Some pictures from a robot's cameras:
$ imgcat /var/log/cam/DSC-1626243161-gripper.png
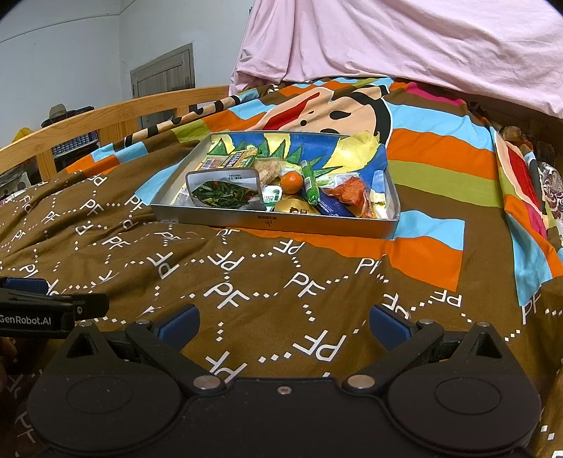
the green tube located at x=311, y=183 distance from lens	36.5 cm
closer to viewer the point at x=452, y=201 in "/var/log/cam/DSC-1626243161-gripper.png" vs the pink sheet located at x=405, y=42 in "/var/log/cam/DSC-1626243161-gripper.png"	the point at x=452, y=201 in "/var/log/cam/DSC-1626243161-gripper.png"
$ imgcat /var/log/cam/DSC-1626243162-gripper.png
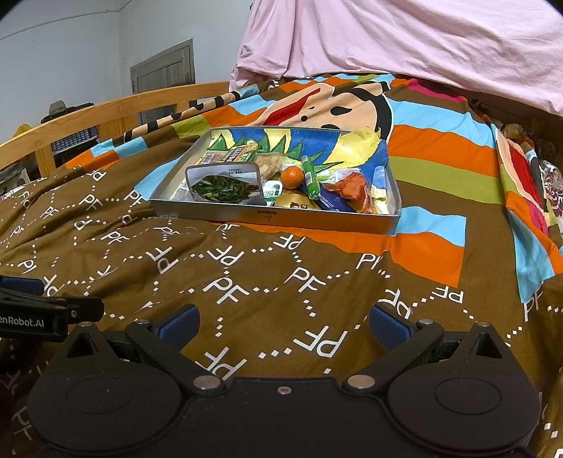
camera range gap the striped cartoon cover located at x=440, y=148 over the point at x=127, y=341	34.1 cm
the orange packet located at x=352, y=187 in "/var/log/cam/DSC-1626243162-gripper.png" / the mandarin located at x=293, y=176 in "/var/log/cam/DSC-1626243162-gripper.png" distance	8.5 cm
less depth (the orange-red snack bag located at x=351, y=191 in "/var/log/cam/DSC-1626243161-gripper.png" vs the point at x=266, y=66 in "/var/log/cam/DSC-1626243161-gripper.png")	the orange-red snack bag located at x=351, y=191 in "/var/log/cam/DSC-1626243161-gripper.png"
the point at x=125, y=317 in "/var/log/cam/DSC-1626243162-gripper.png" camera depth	20.0 cm
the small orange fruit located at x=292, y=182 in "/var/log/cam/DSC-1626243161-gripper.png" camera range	37.1 cm
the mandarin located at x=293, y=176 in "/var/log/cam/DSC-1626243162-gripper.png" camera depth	36.7 cm
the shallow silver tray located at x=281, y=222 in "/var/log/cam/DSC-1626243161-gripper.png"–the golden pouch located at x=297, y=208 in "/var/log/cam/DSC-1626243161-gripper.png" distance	3.6 cm
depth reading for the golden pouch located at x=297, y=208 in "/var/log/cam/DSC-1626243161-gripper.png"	35.4 cm
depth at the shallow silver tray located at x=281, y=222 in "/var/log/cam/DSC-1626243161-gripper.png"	33.3 cm
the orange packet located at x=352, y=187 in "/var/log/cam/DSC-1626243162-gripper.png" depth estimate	35.4 cm
